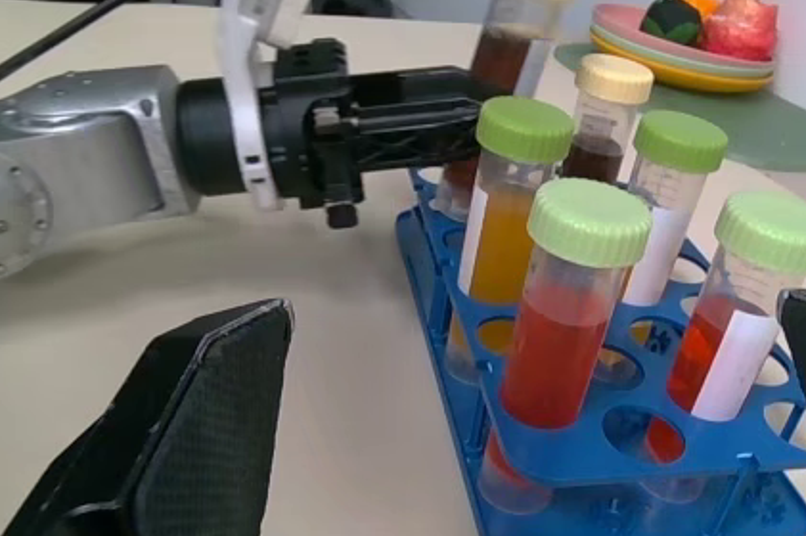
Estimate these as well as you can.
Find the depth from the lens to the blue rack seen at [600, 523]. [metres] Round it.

0.26 metres

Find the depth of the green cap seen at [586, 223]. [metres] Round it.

0.20 metres

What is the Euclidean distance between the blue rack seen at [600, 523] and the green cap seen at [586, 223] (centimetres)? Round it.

11 centimetres

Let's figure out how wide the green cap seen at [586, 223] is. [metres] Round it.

0.03 metres

